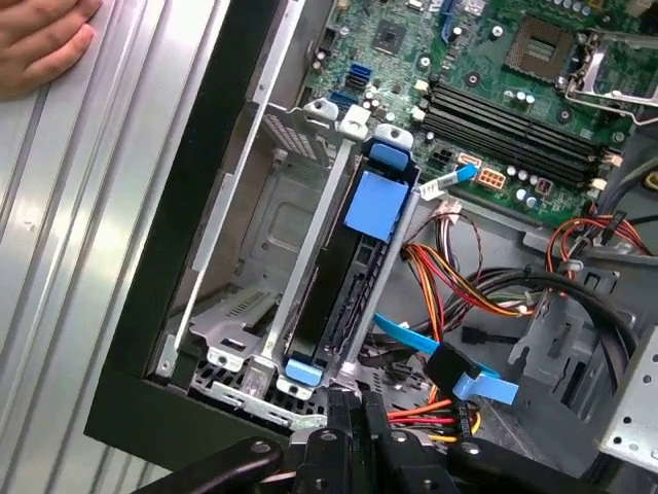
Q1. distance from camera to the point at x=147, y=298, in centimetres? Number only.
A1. 17.4

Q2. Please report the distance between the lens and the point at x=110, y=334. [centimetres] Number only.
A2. 36.2

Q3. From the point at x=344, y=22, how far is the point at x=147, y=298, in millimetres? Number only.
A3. 259

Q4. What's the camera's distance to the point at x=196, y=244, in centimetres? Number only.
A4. 17.6

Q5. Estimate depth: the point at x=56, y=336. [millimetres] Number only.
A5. 364

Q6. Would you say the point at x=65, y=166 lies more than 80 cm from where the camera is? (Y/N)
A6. N

